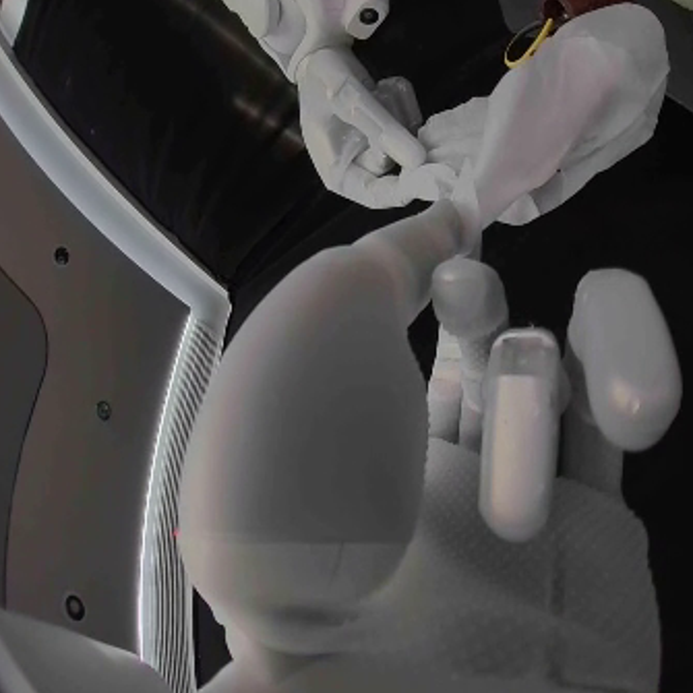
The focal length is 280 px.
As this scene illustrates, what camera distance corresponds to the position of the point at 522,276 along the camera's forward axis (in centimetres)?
45.5

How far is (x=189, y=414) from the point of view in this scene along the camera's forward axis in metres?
1.133

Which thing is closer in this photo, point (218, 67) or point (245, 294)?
point (218, 67)

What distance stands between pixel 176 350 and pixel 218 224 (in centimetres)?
49.9

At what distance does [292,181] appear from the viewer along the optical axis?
1108 mm

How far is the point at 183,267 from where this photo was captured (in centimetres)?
127.5

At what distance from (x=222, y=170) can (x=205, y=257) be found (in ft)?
1.404

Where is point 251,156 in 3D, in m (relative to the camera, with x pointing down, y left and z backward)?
(-0.607, 0.416, -1.029)

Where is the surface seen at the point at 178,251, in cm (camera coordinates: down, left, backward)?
(-35.1, 85.3, -126.6)

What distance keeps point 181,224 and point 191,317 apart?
362mm

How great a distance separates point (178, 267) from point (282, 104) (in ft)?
2.597

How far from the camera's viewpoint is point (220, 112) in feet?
2.969

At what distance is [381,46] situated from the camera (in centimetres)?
80.6

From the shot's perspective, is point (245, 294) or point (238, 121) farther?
point (245, 294)

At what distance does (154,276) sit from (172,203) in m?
0.278

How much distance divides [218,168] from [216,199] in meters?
0.125

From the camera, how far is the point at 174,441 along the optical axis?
1056mm

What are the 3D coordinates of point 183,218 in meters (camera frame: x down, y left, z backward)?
(-0.462, 0.806, -1.197)

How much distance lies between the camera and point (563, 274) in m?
0.398

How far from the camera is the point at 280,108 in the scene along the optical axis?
0.908m
